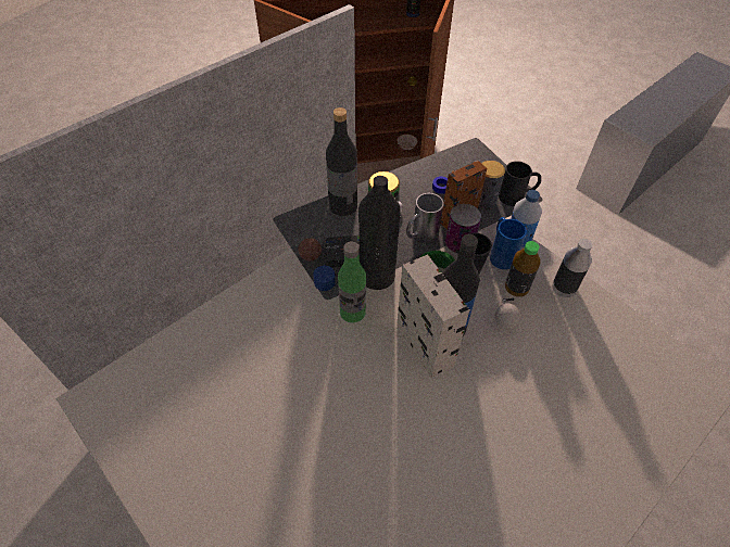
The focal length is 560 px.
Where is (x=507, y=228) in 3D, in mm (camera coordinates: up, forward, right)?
(109, 1353, 345)

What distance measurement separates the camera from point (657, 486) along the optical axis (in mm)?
1062

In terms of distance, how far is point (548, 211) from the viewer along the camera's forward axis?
254.5 cm

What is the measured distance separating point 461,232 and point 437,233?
0.085 metres

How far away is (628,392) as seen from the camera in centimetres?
118.1

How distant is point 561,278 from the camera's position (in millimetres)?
1296

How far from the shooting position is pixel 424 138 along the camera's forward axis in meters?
2.253

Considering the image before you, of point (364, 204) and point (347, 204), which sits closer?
point (364, 204)

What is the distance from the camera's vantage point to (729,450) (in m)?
1.870

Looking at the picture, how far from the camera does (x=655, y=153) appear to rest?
2.307 meters

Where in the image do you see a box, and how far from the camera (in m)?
[463,188], 1.350 m

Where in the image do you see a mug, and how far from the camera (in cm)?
(426, 220), 136.1 cm

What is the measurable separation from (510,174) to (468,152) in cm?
23.5

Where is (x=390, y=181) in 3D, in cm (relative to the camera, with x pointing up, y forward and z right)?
(24.8, 151.7, 6.9)

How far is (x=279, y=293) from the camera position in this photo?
133.3cm

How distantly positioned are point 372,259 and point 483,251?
28.0 centimetres

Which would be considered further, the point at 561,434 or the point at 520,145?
the point at 520,145

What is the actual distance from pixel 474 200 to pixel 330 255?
1.277ft

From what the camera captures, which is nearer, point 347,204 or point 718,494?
point 347,204

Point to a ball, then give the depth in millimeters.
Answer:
(507, 316), 1236 millimeters
